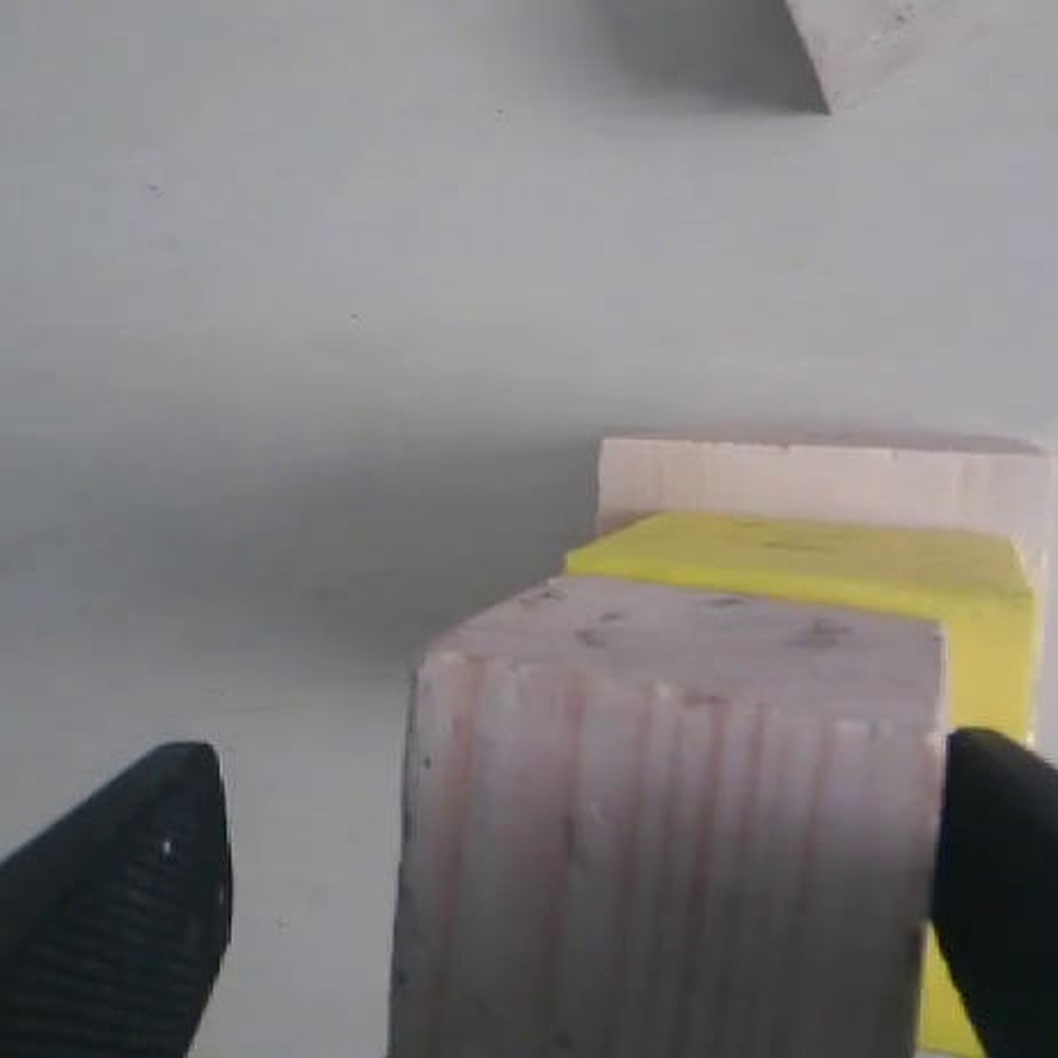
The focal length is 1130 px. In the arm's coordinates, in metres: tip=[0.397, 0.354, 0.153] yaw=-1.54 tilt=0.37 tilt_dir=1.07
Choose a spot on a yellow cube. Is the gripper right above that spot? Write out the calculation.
Yellow cube: at (958, 578)
Spot straight below the gripper: (578, 820)
Gap right in the picture: about 0.038 m
Gap up in the picture: about 0.020 m
Picture right, in the arm's axes = (cos(yaw), sin(yaw)) = (cos(-1.54), sin(-1.54)) = (0.031, -1.000)
Picture up, in the arm's axes = (-sin(yaw), cos(yaw)) = (1.000, 0.031)
Move = gap right * picture right + gap up * picture up = 0.038 * (0.031, -1.000) + 0.020 * (1.000, 0.031) = (0.021, -0.037) m
Target = tip + move = (0.397, 0.354) + (0.021, -0.037) = (0.418, 0.317) m
Distance to move = sqrt(0.021^2 + (-0.037)^2) = 0.043 m
Lined up (within 0.02 m)? 0.043 >= 0.02, so no
